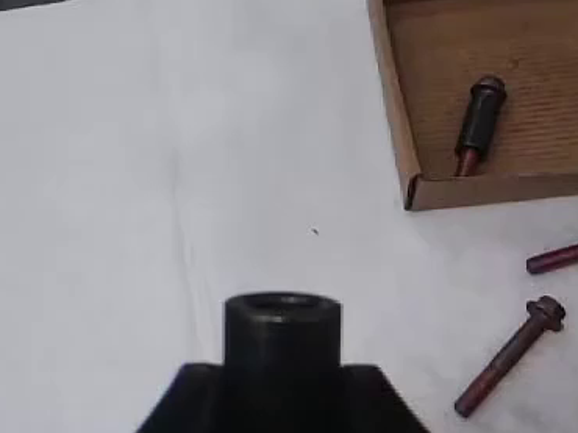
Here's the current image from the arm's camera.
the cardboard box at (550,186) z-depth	41 centimeters
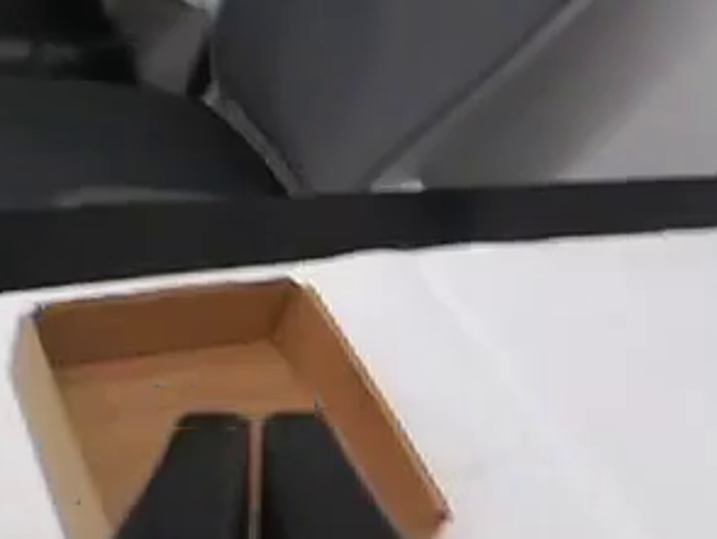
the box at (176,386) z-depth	58 centimeters
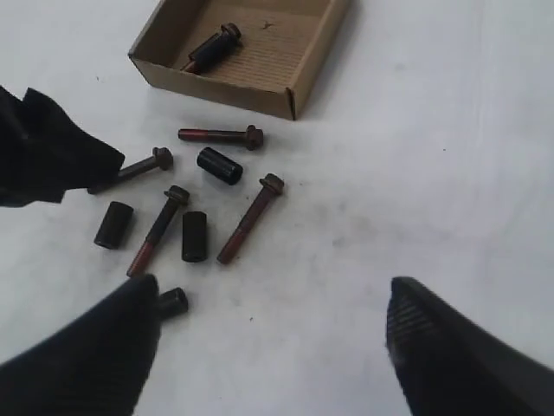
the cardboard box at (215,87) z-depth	35 centimeters
